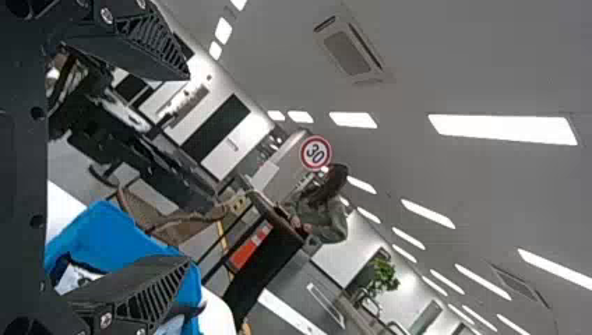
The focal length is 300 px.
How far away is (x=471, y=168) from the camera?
3357mm

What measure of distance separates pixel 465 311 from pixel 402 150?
5750 millimetres

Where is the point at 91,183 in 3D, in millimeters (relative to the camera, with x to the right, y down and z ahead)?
(-1899, 158, 2736)

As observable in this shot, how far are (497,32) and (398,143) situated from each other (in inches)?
86.70

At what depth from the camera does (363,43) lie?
3030mm

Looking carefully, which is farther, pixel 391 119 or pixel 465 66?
pixel 391 119

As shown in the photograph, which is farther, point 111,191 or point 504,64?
point 111,191

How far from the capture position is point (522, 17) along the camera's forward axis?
5.875 feet

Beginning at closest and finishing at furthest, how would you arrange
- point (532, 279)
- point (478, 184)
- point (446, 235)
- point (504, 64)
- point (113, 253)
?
point (113, 253) < point (504, 64) < point (478, 184) < point (532, 279) < point (446, 235)

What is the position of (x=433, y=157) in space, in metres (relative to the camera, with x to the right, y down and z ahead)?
(1.645, -0.114, 3.728)

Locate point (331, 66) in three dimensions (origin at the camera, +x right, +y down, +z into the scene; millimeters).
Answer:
(397, -1262, 3818)

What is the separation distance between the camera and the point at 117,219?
54.8 centimetres

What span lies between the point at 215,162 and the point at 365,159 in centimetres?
395.3

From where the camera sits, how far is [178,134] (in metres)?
7.367

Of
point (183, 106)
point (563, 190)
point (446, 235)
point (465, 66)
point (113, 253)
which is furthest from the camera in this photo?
point (183, 106)

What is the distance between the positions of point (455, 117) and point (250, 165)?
577.3 centimetres

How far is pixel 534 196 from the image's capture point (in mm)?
2967

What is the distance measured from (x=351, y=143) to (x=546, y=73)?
3.434m

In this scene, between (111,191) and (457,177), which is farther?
(457,177)

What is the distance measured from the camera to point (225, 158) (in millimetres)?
7690

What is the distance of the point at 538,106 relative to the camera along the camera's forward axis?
2170mm

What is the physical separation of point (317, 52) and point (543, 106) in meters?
2.466

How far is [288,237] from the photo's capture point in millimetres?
1943
